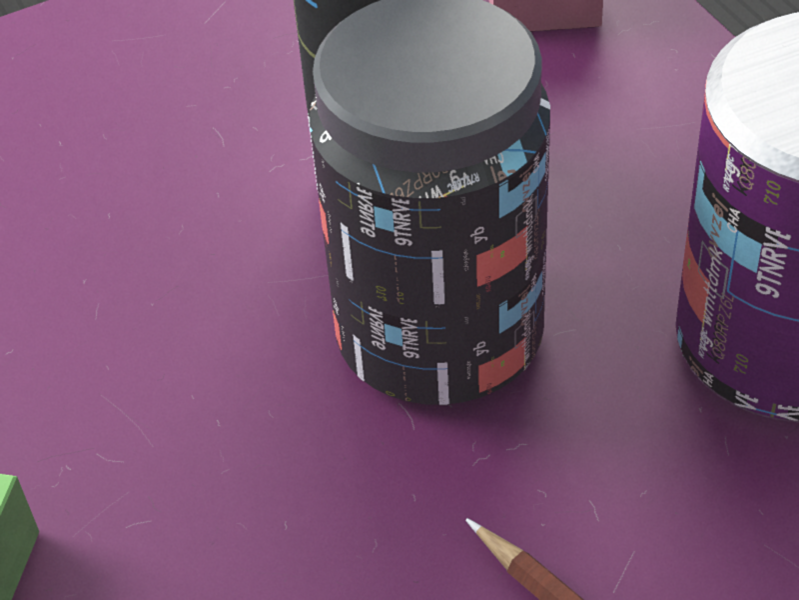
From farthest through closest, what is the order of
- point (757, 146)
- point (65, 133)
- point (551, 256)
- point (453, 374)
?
point (65, 133), point (551, 256), point (453, 374), point (757, 146)

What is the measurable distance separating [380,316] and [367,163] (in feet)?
0.19

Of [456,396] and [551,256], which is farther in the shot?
[551,256]

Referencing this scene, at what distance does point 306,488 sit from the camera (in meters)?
0.48

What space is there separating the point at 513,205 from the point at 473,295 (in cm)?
3.3

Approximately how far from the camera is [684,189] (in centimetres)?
56.2

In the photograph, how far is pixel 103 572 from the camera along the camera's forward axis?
46.7 centimetres

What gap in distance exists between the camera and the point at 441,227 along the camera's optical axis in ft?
1.43

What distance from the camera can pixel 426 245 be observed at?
1.445 ft

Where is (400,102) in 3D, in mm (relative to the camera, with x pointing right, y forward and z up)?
(0, 423, 54)

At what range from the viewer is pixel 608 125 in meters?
0.59

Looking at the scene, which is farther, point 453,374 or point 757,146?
point 453,374

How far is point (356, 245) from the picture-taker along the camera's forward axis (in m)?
0.45

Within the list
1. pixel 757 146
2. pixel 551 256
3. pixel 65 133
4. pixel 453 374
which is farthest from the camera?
pixel 65 133

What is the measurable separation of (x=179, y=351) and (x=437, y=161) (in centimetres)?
14.4

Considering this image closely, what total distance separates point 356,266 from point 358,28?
0.07 metres

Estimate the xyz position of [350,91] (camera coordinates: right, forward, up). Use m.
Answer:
(-0.014, 0.427, 0.057)

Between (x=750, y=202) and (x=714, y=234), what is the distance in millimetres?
25

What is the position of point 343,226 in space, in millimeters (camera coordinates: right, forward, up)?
(-16, 451, 21)

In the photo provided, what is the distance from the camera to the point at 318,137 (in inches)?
17.42

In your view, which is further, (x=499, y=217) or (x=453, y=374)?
(x=453, y=374)

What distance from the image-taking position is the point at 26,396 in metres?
0.51

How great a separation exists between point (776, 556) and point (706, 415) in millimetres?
54
